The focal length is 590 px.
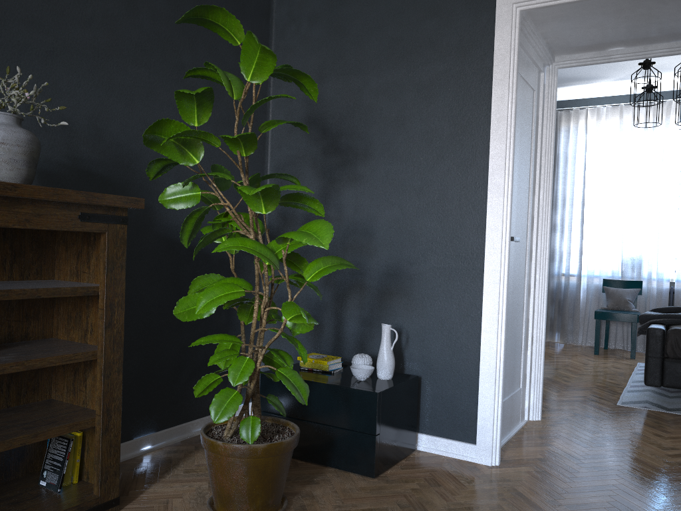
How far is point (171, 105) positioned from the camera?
288 cm

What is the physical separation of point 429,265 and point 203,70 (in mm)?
1450

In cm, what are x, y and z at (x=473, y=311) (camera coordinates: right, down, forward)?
(65, 23, 291)

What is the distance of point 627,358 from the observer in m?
6.13

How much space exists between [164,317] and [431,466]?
1480mm

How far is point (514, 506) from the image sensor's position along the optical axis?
7.81 feet

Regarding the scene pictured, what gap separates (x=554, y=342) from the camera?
709 centimetres

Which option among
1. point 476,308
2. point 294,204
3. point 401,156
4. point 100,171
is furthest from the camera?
point 401,156

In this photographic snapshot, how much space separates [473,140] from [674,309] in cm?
264

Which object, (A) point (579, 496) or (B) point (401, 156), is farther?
(B) point (401, 156)

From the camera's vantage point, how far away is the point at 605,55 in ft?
11.3

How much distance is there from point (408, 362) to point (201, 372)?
43.4 inches

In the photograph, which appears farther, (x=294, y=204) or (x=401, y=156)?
(x=401, y=156)

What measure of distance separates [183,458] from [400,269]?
141cm

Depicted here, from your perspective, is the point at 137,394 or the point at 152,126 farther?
the point at 137,394

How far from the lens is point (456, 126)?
9.68 feet

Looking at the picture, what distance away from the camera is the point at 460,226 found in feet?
9.65

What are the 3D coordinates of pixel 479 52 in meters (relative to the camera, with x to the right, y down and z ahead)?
(0.68, -1.04, 2.89)

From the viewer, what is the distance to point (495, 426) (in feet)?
9.29

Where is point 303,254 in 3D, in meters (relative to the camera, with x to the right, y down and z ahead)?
(-0.21, -0.06, 3.42)

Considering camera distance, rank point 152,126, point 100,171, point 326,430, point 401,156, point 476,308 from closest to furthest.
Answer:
point 152,126
point 100,171
point 326,430
point 476,308
point 401,156

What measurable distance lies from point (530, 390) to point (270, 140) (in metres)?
2.20

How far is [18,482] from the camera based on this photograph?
2.22 meters
